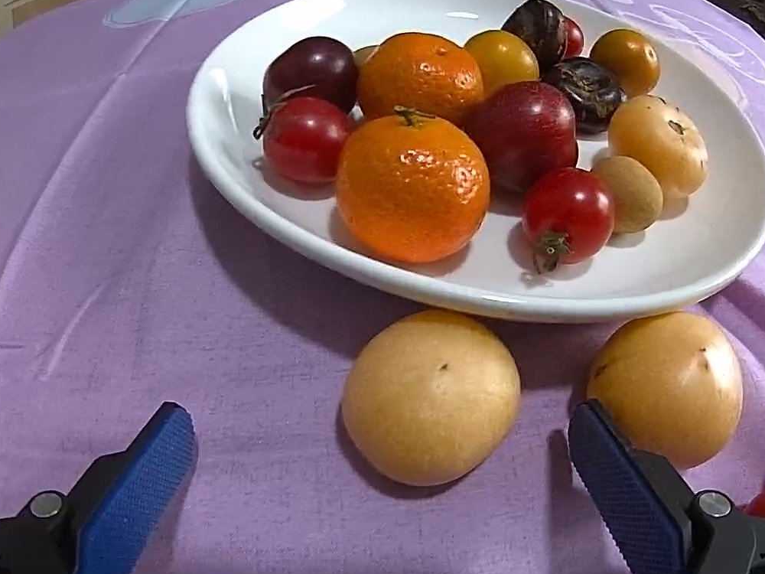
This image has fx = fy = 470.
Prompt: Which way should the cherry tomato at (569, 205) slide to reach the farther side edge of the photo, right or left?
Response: left

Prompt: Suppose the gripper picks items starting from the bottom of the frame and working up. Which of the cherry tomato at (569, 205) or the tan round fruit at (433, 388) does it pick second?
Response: the cherry tomato

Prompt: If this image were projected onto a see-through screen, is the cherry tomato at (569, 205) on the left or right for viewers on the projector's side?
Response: right

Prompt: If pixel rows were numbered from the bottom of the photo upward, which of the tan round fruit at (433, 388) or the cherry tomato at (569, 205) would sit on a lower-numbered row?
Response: the tan round fruit

